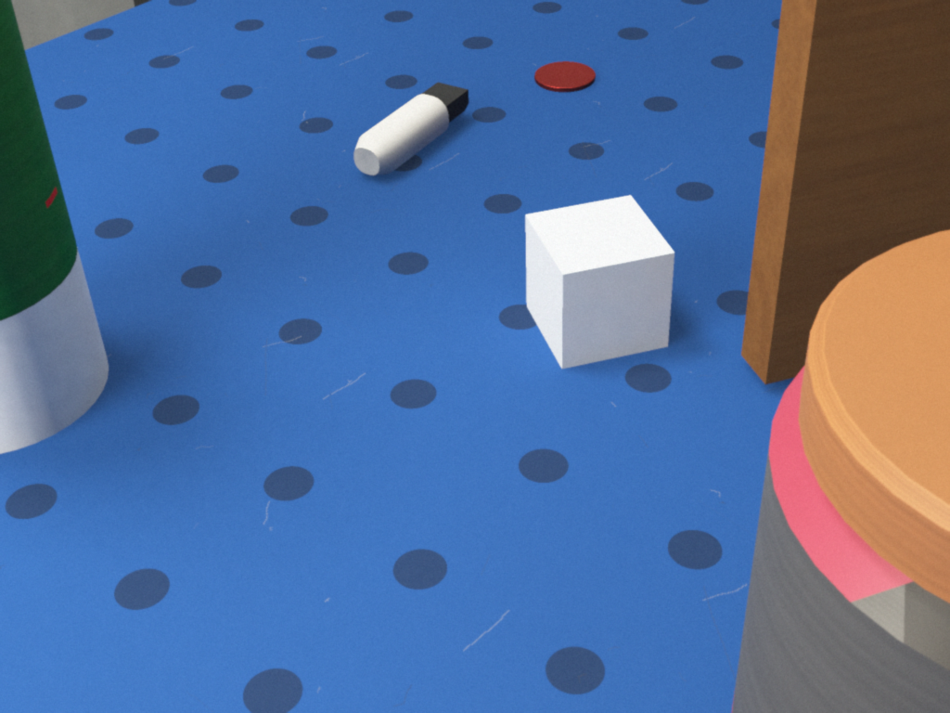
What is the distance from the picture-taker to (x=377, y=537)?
0.310m

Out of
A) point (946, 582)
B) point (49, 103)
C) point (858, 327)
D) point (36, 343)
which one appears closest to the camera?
point (946, 582)

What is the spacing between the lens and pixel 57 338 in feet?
1.095

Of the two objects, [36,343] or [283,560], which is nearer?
[283,560]

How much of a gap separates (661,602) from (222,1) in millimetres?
394

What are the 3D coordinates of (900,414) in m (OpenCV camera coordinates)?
(0.056, 0.008, 0.168)

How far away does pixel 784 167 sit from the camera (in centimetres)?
30.9

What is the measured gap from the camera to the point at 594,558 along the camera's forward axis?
0.302m

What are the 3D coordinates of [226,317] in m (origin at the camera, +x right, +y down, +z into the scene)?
(-0.075, -0.012, 0.385)

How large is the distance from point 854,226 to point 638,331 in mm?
67

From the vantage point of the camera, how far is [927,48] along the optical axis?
0.974 feet

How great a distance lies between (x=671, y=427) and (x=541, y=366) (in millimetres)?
43

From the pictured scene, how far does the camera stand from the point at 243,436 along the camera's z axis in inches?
13.42

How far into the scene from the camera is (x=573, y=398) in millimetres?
348

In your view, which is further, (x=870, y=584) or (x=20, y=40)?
(x=20, y=40)

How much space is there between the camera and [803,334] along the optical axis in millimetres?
339

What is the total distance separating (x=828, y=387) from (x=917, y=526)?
0.024 m
